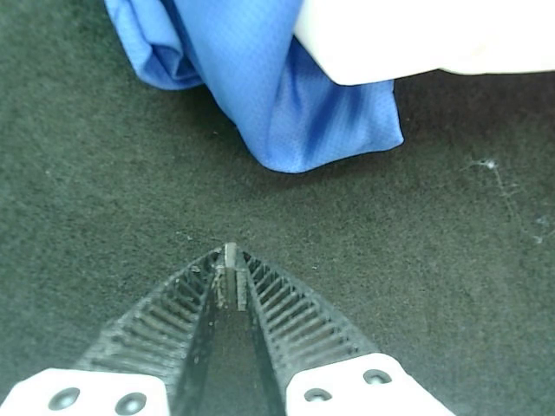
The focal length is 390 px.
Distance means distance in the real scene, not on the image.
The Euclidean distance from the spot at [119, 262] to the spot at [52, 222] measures 3 cm.
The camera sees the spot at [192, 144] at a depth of 16 cm.
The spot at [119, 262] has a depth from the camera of 16 cm.
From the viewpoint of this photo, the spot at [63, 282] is 16 cm away.
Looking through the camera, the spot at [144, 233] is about 16 cm away.
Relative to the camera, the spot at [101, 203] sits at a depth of 16 cm.
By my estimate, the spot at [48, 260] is 16 cm from the camera.
